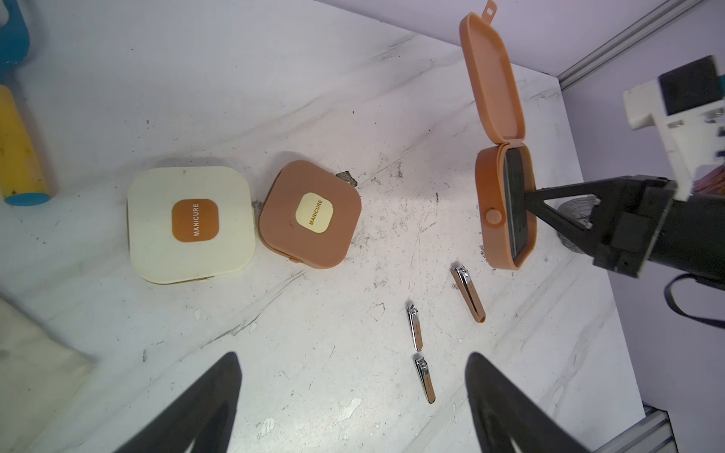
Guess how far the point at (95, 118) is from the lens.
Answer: 261 millimeters
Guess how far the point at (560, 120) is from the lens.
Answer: 601 millimeters
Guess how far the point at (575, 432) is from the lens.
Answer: 421 millimeters
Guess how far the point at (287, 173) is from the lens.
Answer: 297 millimeters
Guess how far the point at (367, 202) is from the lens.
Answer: 360 millimeters
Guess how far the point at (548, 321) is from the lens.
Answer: 451 millimeters
